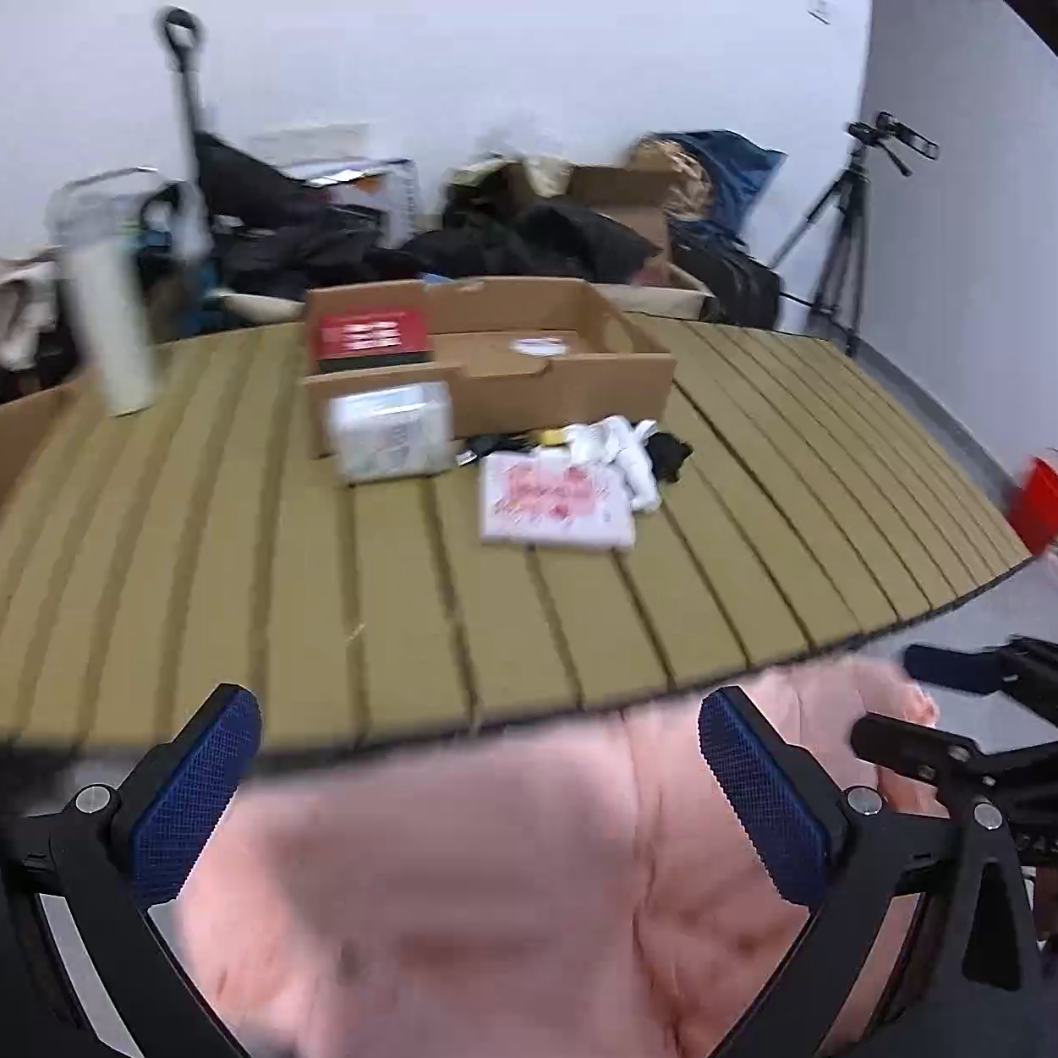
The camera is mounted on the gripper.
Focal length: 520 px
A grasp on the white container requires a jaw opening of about 9 centimetres.
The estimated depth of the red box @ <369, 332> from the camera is 48 centimetres.
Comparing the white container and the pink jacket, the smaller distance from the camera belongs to the pink jacket.
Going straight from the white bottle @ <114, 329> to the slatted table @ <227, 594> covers 31 centimetres.
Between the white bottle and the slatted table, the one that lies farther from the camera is the white bottle.
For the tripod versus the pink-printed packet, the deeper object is the tripod.
